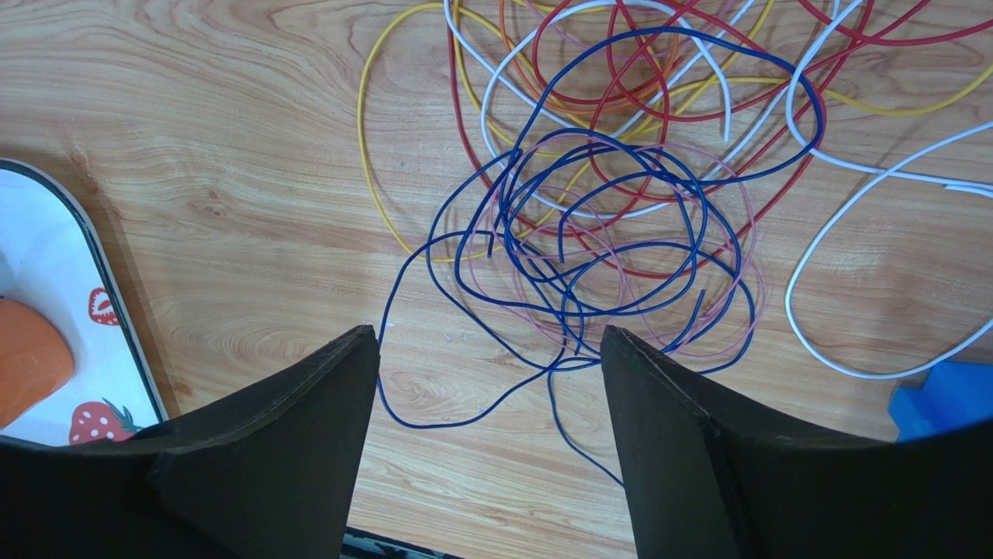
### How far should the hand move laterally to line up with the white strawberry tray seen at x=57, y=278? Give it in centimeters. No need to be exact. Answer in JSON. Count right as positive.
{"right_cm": -31}

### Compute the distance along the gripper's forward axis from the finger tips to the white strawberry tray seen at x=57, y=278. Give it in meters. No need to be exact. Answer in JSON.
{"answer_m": 0.14}

